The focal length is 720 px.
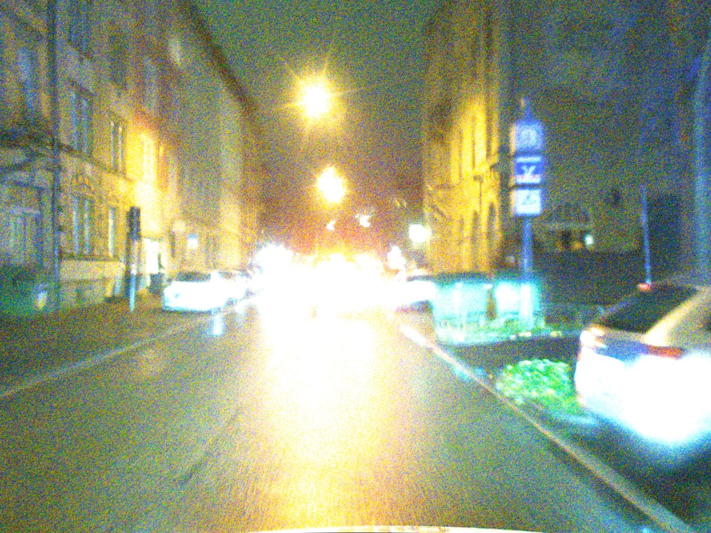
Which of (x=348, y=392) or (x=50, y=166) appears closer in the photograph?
(x=348, y=392)

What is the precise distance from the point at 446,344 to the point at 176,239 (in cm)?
2739

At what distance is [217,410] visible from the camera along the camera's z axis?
795 cm

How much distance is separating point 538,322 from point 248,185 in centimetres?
5764

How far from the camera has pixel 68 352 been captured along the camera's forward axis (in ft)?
43.4

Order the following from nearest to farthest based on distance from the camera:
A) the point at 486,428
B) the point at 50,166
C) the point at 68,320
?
the point at 486,428
the point at 68,320
the point at 50,166

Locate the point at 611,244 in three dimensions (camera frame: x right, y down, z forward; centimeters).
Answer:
(929, -75, 2597)

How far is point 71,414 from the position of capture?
25.3ft

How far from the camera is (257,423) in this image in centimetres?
743

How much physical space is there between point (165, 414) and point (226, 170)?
173ft

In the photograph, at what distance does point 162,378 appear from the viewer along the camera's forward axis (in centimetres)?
1012

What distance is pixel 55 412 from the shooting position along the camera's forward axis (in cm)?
796

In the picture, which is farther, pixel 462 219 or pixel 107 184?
pixel 462 219

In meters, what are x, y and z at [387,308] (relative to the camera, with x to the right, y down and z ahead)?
(1.21, 1.50, 26.79)

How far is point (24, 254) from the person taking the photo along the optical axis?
21180mm

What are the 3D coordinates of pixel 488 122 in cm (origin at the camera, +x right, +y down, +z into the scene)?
(523, -539, 2822)

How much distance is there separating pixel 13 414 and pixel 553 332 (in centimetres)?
1132

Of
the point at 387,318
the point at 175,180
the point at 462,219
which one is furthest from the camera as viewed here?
the point at 175,180

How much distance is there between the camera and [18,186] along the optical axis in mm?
20313

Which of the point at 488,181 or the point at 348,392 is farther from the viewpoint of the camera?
the point at 488,181

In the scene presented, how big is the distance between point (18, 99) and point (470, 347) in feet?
47.1

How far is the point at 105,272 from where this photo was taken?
91.3 feet

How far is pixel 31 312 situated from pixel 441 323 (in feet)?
34.8
